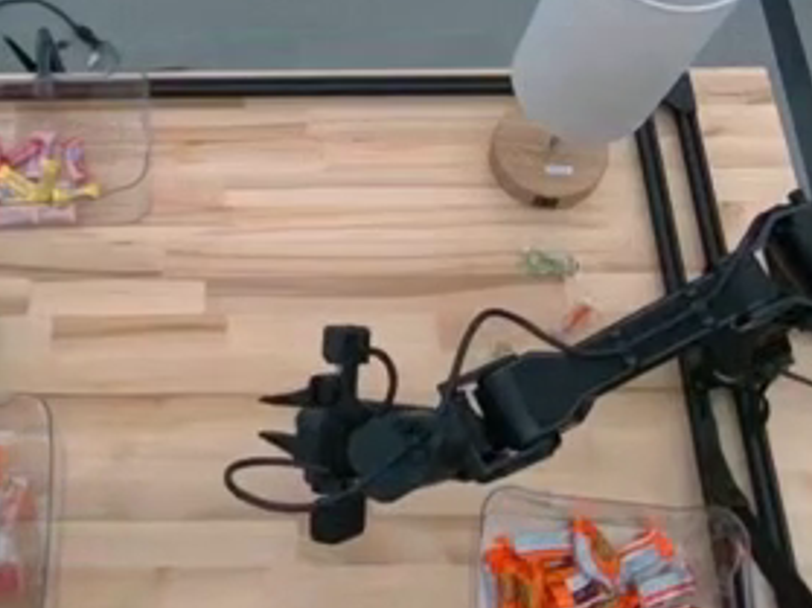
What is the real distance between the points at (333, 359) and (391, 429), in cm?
12.2
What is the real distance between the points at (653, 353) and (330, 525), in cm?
29.9
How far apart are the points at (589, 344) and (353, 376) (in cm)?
20.8
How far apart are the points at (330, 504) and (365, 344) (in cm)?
13.8
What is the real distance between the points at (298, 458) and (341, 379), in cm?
8.9
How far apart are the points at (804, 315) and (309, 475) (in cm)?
38.4
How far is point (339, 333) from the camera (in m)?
0.789
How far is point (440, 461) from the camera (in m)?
0.678
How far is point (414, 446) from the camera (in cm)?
66.6
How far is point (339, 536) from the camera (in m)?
0.779
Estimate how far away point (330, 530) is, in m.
0.778
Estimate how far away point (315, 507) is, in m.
0.784
